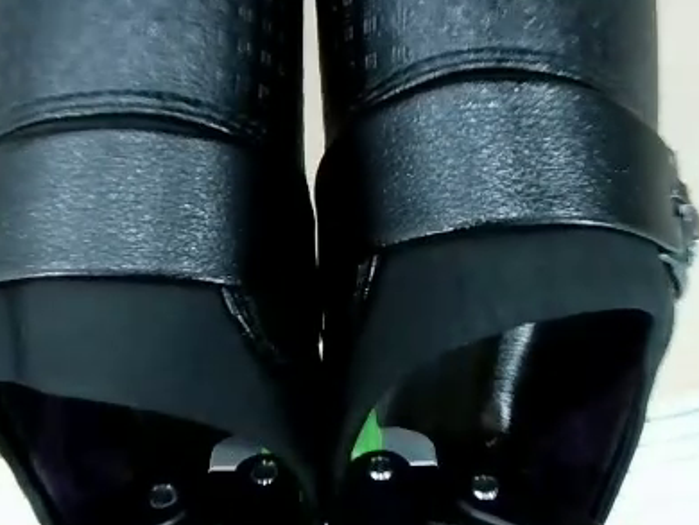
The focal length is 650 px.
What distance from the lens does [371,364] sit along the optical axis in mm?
111

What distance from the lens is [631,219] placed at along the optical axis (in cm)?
10.3

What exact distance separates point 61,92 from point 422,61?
0.06m

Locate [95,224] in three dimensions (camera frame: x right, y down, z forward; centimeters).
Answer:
(-3.8, -0.5, 9.2)

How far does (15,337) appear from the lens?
0.09 m

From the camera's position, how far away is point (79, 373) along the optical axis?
0.09 metres

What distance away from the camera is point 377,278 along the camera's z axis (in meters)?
0.11

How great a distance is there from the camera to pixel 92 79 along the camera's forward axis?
9.7cm

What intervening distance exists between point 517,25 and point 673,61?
28.1cm

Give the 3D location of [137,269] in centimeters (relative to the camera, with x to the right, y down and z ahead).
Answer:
(-3.1, 0.1, 9.2)

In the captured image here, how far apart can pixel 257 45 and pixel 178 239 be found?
0.128 ft

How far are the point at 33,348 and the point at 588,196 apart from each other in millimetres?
91

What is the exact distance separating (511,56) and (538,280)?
3.9 cm

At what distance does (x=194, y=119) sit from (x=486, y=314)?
5.6 cm

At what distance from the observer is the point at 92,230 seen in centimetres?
9.2

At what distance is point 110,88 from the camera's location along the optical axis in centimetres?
9.6

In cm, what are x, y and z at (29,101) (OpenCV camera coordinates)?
(-5.4, -2.7, 9.8)

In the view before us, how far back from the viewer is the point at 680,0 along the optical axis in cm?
31.7
